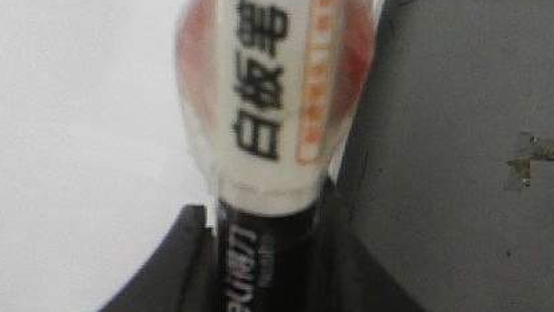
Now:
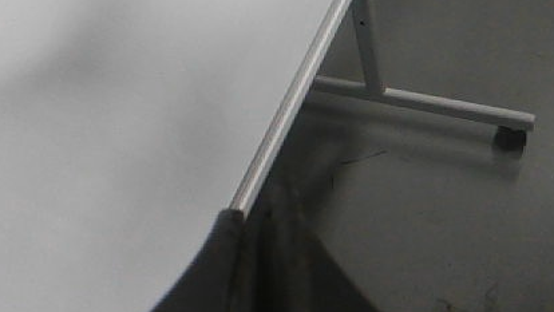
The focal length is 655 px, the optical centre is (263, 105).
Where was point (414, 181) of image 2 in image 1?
[482, 11]
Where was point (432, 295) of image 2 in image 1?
[514, 129]
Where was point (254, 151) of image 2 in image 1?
hidden
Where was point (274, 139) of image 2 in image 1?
hidden
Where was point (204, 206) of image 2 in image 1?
hidden
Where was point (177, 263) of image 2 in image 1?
hidden
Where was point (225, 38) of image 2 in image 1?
out of view
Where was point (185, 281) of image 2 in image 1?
on the gripper
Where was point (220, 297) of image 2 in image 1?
on the gripper
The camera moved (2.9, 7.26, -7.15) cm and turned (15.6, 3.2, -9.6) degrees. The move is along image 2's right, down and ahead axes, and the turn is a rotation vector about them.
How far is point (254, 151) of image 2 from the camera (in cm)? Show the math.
In image 1: hidden, so can't triangulate
Depth ≈ 51.7 cm
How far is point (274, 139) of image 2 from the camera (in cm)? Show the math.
In image 1: hidden, so can't triangulate
Depth ≈ 53.1 cm
